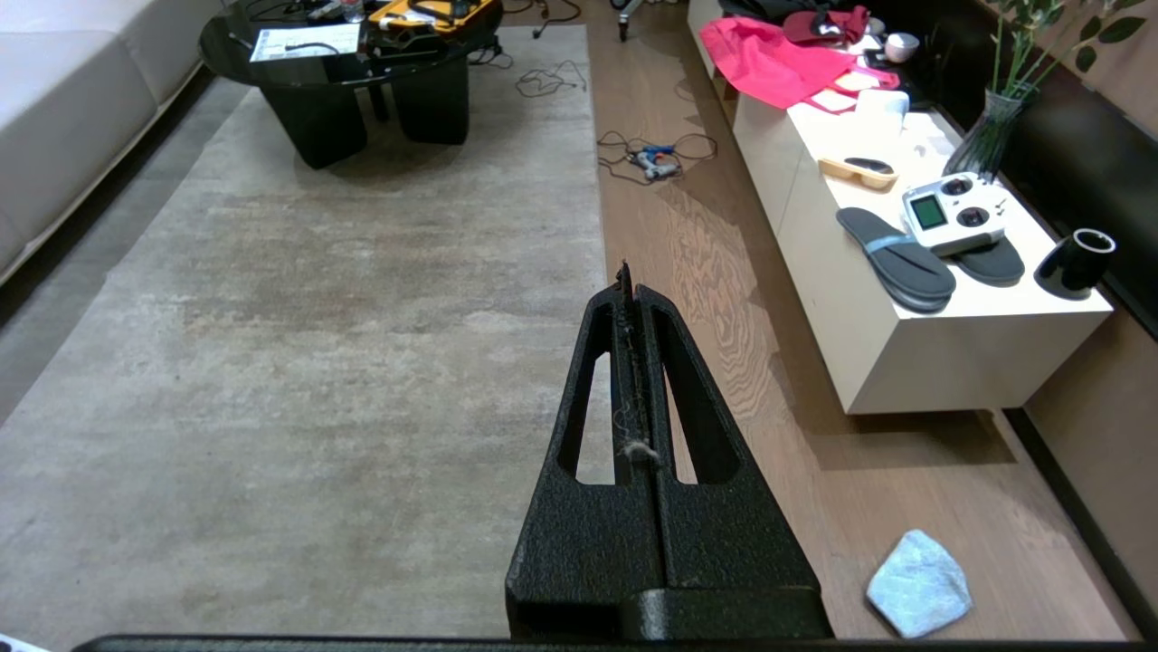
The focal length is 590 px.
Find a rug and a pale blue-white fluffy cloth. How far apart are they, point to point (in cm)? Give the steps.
Rug: at (275, 433), depth ≈ 130.7 cm
Pale blue-white fluffy cloth: at (918, 591), depth ≈ 103.5 cm
Difference in the image plane ≈ 131.1 cm
Depth difference = 130.7 - 103.5 = 27.2 cm
Total distance = sqrt(difference in the image plane^2 + depth difference^2) = sqrt(131.1^2 + 27.2^2) = 133.9 cm
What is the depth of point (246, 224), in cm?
179.6
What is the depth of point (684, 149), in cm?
206.5
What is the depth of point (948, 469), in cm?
123.1
